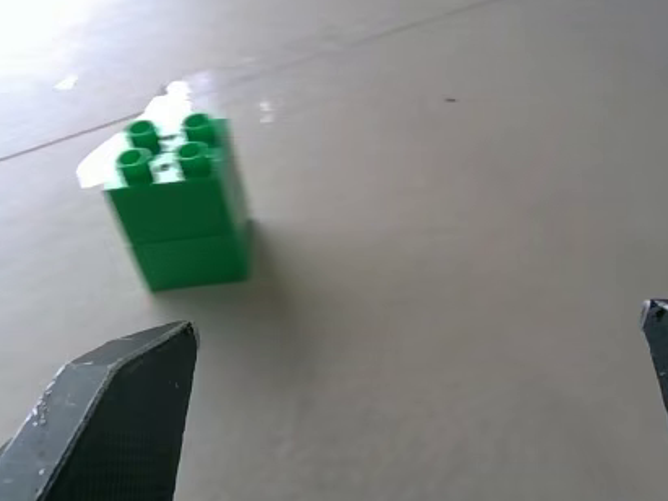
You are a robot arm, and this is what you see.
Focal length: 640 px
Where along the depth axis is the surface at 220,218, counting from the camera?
roughly 7.5 inches
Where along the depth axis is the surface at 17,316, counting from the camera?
roughly 8.1 inches
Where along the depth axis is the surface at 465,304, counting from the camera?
roughly 7.2 inches
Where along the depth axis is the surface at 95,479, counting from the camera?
roughly 2.6 inches
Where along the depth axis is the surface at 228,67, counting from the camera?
roughly 13.2 inches
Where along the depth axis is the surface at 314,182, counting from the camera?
roughly 9.6 inches
